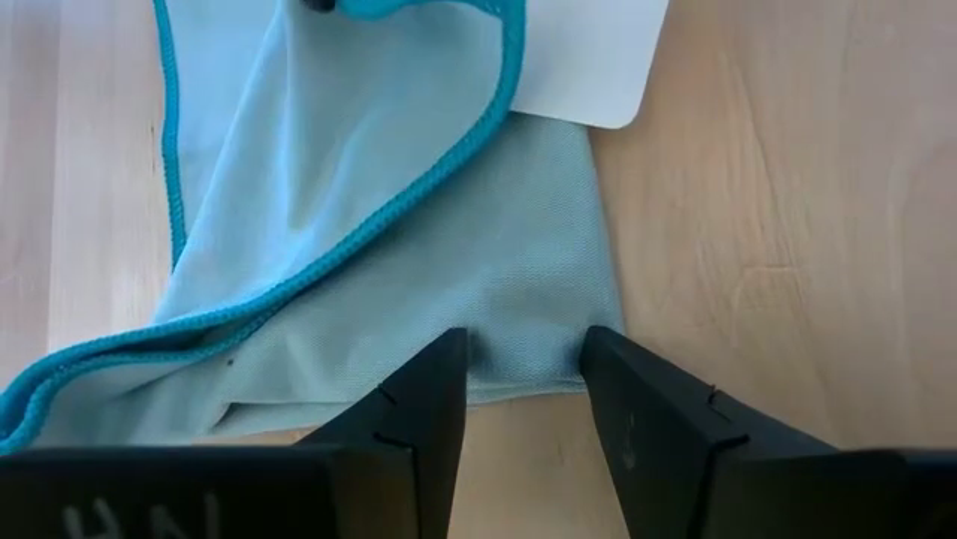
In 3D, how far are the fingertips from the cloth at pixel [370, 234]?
about 5.0 centimetres

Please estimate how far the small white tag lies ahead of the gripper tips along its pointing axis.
about 2.9 centimetres

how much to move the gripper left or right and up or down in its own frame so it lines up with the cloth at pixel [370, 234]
3.9 centimetres left / 2.3 centimetres up

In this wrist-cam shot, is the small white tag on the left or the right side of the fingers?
right

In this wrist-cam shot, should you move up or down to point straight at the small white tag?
up

